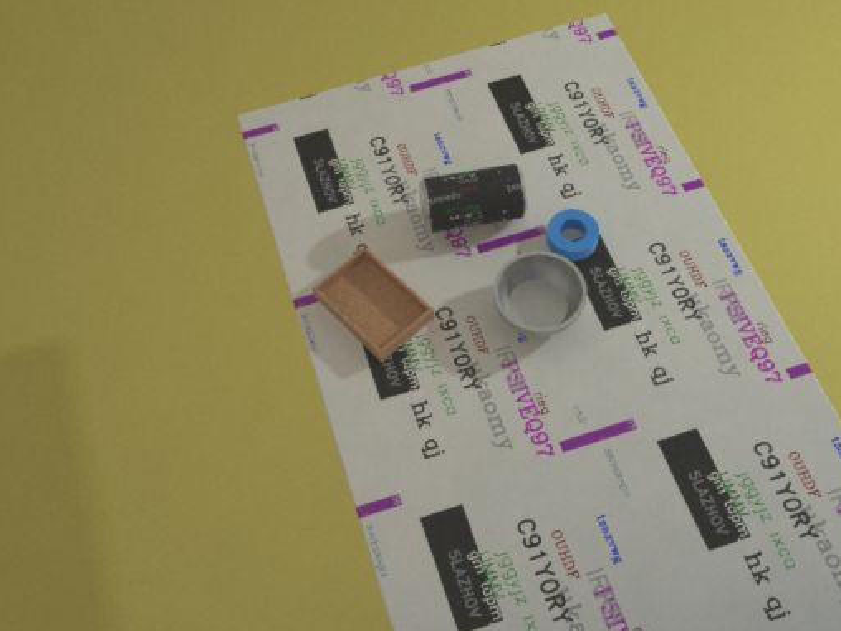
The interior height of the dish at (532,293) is 3.4 cm.
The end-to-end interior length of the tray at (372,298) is 11.4 cm.
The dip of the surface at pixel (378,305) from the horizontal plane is 0 deg.
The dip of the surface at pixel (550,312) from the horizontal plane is 0 deg.
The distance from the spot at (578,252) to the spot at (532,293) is 7.5 cm.
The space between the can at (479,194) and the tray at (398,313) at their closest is 6.9 cm.
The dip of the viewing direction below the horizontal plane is 61 deg.
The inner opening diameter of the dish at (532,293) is 9.7 cm.
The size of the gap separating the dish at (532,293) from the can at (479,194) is 5.8 cm.
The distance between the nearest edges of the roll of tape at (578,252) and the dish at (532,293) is 2.2 cm.
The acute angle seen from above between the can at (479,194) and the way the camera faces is 84 deg.
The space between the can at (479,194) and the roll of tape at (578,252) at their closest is 2.9 cm.
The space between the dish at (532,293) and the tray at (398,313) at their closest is 7.0 cm.
